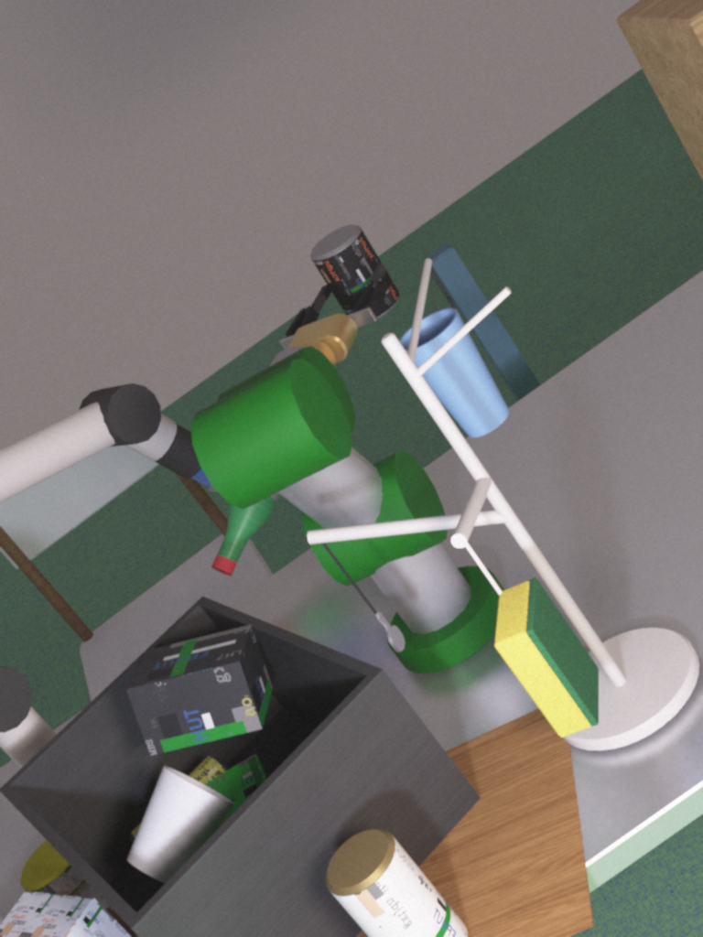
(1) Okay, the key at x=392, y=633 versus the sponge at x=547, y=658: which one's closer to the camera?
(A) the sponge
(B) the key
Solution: A
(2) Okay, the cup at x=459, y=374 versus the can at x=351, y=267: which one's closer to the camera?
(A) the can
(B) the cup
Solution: B
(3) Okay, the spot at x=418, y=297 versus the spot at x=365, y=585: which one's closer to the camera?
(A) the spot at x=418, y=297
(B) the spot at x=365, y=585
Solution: A
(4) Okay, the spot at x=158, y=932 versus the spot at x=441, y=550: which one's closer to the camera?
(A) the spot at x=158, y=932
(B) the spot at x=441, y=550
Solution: A
